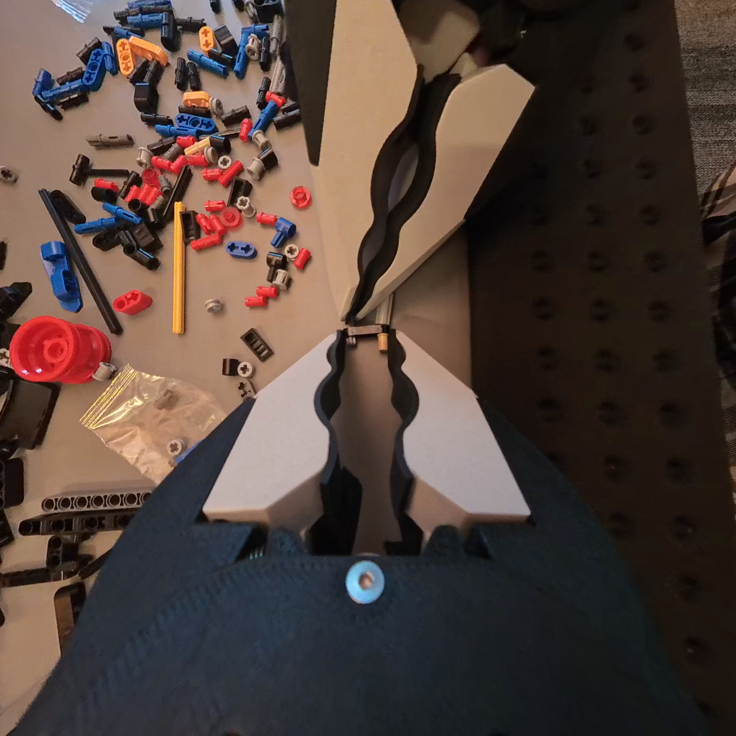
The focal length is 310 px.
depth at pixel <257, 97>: 0.168 metres.
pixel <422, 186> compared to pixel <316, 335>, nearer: Pixel <422, 186>.
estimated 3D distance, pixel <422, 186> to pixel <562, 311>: 0.078 metres.
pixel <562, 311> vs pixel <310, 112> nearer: Pixel <310, 112>.
